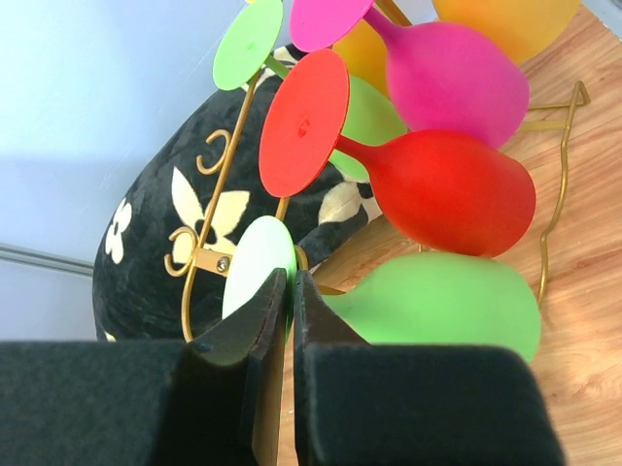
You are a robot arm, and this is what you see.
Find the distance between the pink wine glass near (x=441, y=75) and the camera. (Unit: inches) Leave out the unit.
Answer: 8.7
